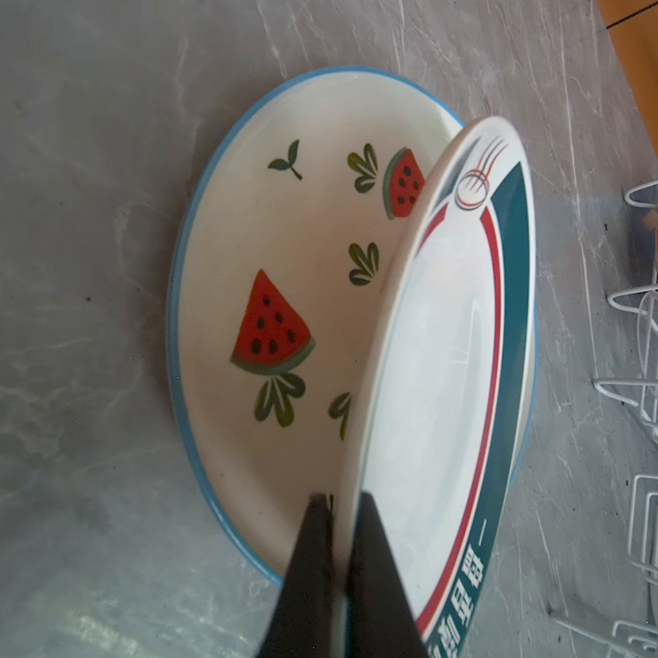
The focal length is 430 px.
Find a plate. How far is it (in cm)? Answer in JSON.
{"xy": [303, 204], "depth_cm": 17.5}
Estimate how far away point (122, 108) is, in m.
0.144
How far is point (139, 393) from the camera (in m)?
0.138
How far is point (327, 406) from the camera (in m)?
0.173
